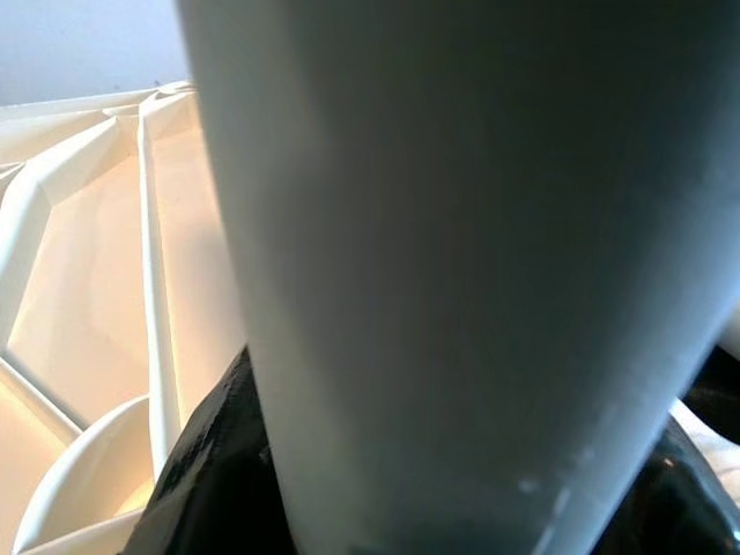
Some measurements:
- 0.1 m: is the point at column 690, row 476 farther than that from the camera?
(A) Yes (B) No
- (B) No
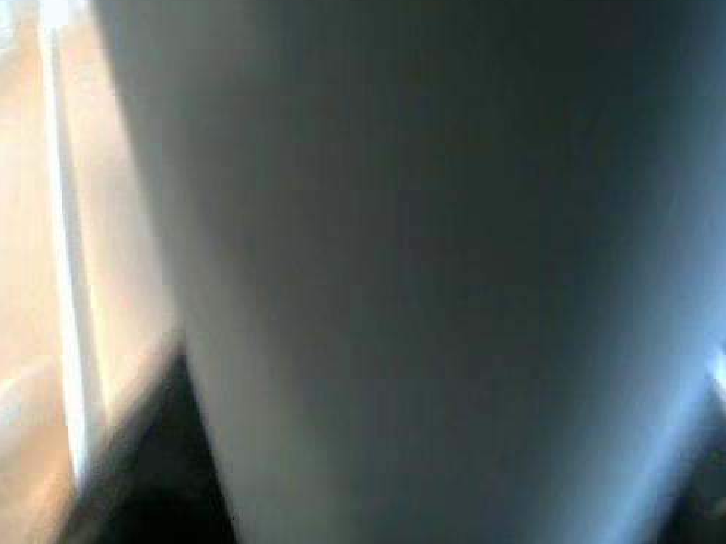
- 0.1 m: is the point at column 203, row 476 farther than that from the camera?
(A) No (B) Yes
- (A) No
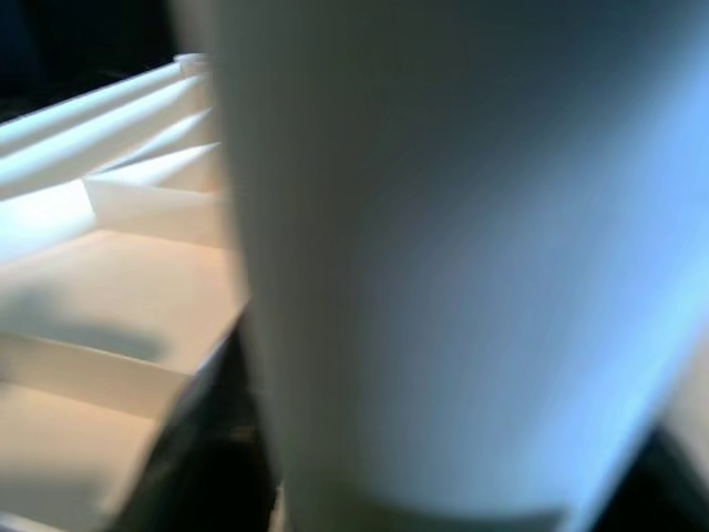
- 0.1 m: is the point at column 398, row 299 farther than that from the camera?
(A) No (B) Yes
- (A) No
